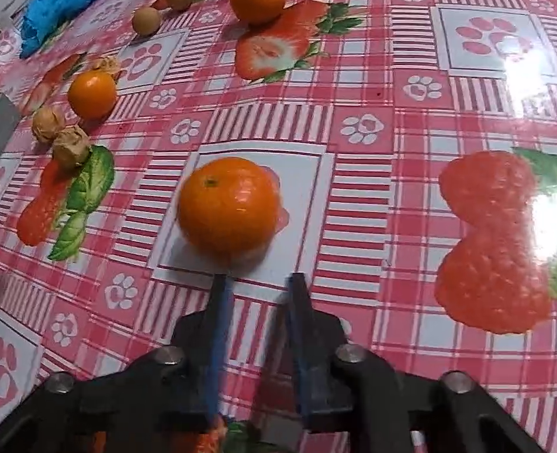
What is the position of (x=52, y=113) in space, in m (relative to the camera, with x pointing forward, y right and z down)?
(0.225, -0.171, -0.083)

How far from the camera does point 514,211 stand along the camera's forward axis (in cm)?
12.1

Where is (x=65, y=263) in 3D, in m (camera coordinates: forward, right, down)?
(0.175, -0.118, 0.023)

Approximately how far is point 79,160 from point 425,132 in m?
0.198

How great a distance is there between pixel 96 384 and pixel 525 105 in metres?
0.202

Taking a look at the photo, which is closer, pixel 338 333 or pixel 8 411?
pixel 338 333

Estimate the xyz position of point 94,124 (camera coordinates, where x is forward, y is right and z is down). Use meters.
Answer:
(0.226, -0.131, -0.072)

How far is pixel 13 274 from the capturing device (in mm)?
186

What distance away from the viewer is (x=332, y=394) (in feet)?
0.242

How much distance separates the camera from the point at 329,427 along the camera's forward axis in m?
0.070

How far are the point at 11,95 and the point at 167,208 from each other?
1.141 ft

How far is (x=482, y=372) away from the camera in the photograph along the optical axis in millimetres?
101

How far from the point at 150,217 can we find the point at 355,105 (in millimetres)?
116

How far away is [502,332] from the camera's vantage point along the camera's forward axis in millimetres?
105

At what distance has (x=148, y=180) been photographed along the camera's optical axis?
7.24 inches

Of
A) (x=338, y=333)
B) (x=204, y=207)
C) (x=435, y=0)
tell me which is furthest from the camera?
(x=435, y=0)

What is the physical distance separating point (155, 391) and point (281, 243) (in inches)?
3.39

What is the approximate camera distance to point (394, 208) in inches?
5.43

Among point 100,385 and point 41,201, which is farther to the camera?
point 41,201

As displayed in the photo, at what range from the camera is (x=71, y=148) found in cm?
19.2

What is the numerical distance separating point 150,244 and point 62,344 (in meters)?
0.072

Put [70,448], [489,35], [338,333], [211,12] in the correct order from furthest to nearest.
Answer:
[211,12] > [489,35] > [338,333] > [70,448]

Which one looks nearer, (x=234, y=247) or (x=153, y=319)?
(x=234, y=247)
